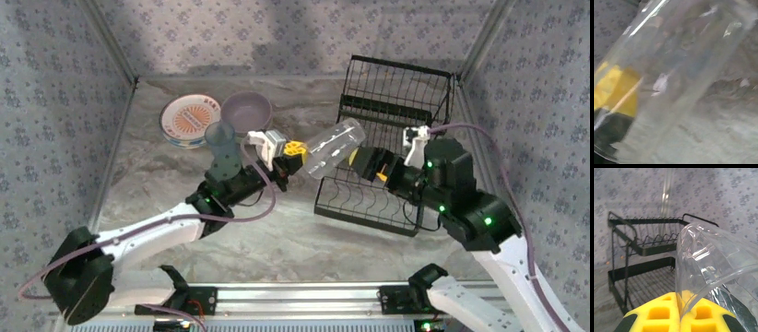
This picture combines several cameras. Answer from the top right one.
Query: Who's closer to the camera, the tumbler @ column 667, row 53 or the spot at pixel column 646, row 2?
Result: the tumbler @ column 667, row 53
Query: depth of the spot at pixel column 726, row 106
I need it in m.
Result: 0.470 m
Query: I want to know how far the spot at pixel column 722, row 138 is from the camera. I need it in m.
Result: 0.460 m
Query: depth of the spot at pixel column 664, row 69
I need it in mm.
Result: 132 mm
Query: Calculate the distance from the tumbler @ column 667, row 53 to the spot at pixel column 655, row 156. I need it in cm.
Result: 53.1 cm
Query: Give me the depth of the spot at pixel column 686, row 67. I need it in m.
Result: 0.130 m
